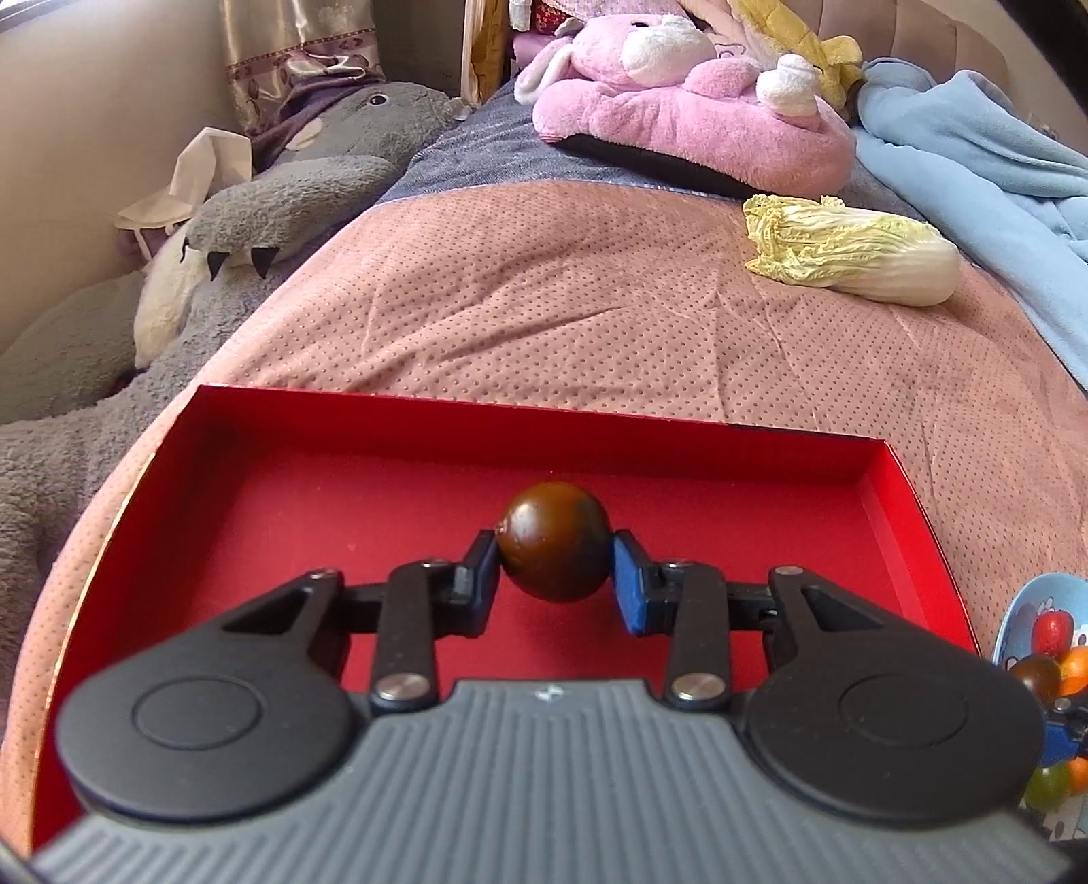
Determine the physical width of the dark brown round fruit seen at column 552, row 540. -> 3.2 centimetres
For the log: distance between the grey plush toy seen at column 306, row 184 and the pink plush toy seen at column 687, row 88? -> 53.5 centimetres
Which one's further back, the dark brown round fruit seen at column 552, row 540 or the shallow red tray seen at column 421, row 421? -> the shallow red tray
